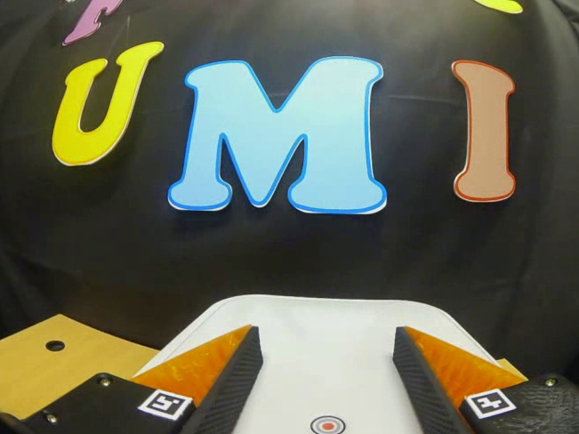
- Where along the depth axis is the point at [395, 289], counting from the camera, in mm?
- 451 mm
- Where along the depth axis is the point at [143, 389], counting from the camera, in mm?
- 72 mm
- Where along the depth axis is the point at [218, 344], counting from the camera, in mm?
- 132 mm
